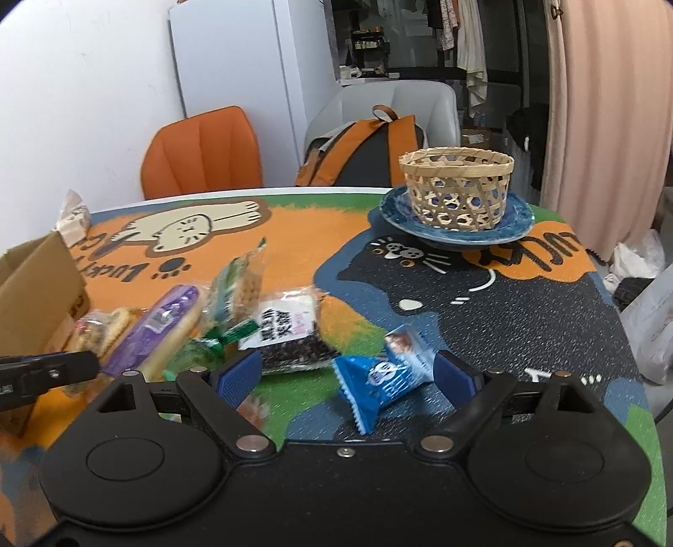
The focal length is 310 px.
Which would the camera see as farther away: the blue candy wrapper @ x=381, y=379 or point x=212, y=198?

point x=212, y=198

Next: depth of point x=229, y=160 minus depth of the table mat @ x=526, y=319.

79.9 cm

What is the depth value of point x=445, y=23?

159.0 cm

